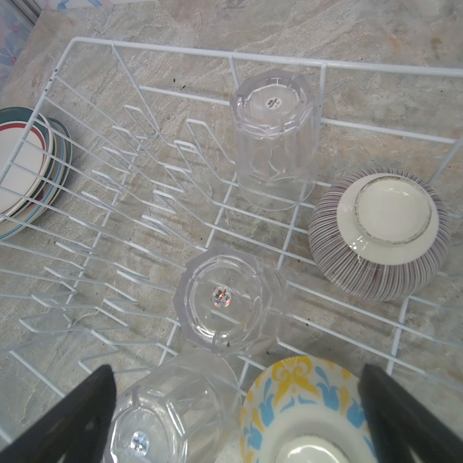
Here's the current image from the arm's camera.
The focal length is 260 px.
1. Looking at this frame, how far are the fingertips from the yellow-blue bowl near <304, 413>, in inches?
4.5
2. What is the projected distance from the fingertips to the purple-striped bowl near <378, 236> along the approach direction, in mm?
100
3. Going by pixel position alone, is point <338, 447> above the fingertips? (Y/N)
N
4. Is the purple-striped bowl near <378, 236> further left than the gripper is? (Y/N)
N
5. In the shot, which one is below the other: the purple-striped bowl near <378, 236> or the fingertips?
the fingertips
